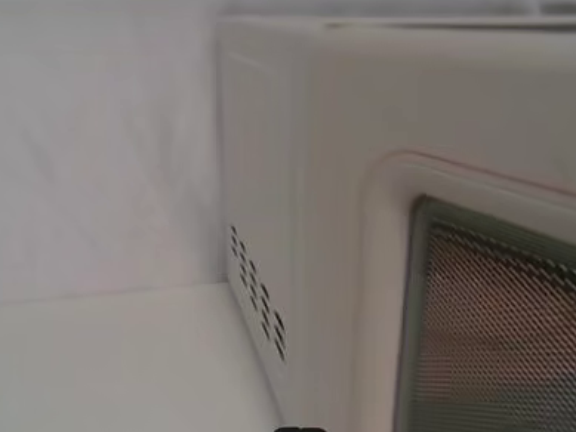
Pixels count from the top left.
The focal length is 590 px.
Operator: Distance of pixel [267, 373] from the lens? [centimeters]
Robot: 41.1
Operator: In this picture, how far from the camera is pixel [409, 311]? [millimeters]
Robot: 236
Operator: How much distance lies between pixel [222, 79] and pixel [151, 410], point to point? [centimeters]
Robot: 26.8
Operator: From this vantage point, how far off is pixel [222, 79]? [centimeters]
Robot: 49.0
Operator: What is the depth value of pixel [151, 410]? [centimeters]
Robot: 40.6
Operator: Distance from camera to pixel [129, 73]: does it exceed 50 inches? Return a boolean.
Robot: false
